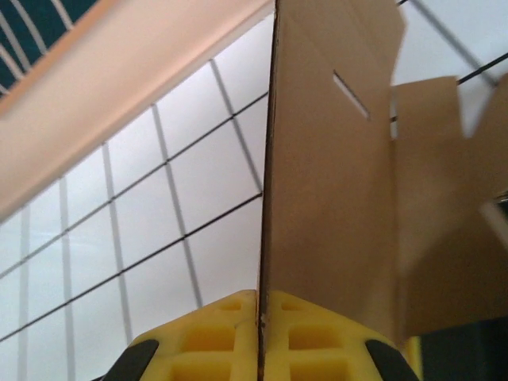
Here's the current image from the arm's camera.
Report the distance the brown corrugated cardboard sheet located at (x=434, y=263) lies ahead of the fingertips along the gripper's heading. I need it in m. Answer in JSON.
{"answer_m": 0.098}

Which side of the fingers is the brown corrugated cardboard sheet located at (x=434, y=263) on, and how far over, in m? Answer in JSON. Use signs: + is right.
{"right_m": 0.120}

